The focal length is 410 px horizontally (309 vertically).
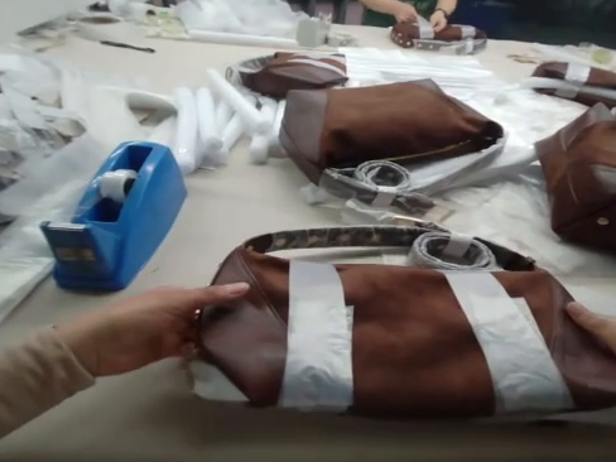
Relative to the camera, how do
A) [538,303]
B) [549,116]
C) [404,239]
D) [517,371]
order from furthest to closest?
[549,116]
[404,239]
[538,303]
[517,371]

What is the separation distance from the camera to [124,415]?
0.31 m

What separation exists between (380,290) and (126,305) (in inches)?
7.92

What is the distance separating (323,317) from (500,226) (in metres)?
0.35

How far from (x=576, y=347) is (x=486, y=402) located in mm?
105

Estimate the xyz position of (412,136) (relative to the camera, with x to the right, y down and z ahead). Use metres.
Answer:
(0.151, -0.182, 0.568)

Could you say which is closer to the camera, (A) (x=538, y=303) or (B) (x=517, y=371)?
(B) (x=517, y=371)

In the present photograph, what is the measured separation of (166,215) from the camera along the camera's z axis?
0.51 m

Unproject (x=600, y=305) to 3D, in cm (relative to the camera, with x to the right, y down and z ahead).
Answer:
(32.6, 11.1, 43.6)

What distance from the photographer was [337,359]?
29.0 cm

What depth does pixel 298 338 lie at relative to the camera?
0.30 meters

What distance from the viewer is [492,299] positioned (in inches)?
13.80

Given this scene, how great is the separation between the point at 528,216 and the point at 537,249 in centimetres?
9.0

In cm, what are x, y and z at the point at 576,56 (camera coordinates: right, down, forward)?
(108.6, -93.7, 153.4)

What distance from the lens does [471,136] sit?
23.92 inches

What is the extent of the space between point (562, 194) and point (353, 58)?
0.96 metres

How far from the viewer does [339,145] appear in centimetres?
53.0

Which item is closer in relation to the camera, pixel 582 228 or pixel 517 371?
pixel 517 371

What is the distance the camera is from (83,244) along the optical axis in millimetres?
377

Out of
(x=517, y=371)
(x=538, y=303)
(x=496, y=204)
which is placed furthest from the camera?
(x=496, y=204)

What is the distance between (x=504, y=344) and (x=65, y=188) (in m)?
0.51

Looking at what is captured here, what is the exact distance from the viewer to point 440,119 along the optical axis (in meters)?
0.59
